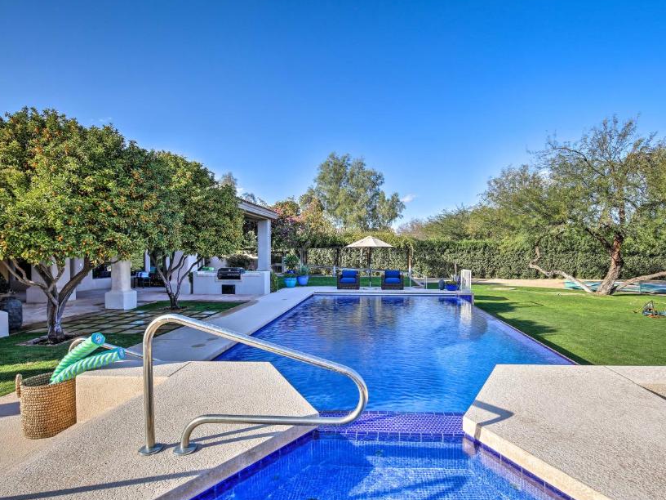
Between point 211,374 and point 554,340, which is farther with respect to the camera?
point 554,340

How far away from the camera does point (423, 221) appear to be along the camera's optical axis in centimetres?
4868

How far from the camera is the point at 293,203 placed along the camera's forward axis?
35965mm

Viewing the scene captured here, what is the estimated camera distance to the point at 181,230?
10.8 meters

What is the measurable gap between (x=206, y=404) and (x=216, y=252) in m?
8.58

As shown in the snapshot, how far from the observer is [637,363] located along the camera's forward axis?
5995mm

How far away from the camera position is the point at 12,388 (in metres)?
5.24

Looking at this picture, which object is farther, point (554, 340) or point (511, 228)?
point (511, 228)

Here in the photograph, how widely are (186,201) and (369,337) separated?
6473 millimetres

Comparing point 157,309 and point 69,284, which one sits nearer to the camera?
point 69,284

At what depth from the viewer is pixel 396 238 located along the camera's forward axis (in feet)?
84.3

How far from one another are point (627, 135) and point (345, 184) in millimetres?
28685

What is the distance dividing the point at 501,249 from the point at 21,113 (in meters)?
19.8

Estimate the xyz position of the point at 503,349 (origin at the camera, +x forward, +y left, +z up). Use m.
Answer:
(7.37, -3.42, -1.99)

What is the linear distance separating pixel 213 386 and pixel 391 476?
91.4 inches

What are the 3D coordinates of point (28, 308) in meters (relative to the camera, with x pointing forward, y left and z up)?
(12.91, 9.46, -1.85)

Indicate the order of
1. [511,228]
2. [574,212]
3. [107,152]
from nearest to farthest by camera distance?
[107,152] → [574,212] → [511,228]

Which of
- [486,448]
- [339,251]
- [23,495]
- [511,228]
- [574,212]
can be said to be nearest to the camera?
[23,495]

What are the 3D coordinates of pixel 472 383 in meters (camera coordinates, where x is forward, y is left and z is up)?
(5.55, -2.10, -2.00)

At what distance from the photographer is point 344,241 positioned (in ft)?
87.3

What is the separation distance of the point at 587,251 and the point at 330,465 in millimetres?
26453

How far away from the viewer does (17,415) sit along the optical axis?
173 inches

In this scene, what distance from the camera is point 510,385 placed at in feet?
14.0
